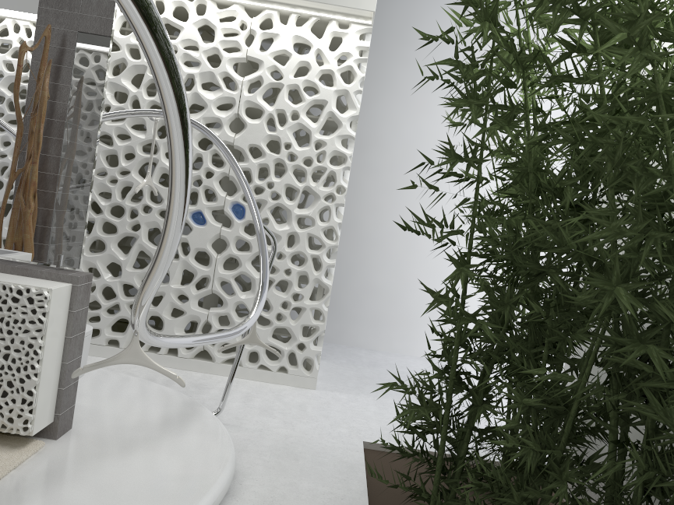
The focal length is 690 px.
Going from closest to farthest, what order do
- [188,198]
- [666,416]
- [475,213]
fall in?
1. [188,198]
2. [666,416]
3. [475,213]

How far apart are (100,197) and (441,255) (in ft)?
13.0

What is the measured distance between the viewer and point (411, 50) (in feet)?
26.3

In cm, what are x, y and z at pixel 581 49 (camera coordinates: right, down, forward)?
(85, -70, 237)

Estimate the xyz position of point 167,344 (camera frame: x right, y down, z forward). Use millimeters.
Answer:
(-764, 414, 3128)

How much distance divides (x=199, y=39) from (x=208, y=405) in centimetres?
300

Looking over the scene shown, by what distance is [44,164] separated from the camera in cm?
360

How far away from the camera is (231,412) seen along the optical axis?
493cm

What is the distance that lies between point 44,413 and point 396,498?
1954mm

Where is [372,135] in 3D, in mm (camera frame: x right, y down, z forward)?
(419, -1371, 8053)

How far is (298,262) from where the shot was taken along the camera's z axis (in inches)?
321

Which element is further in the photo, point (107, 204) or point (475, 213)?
point (107, 204)

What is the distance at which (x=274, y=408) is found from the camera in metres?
5.21

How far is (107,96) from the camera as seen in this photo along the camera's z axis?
5813 millimetres

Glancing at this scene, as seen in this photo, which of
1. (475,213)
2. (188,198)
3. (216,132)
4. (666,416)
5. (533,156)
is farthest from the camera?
(216,132)

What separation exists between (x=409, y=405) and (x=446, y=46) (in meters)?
5.95

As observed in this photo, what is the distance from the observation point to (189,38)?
5.78 metres

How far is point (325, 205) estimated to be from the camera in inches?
230

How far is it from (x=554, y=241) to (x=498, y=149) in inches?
41.3

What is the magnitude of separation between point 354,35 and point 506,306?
3.54 metres

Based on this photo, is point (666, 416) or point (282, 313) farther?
point (282, 313)

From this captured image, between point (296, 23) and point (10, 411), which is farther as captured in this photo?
point (296, 23)

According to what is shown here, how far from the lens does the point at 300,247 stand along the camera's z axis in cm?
586
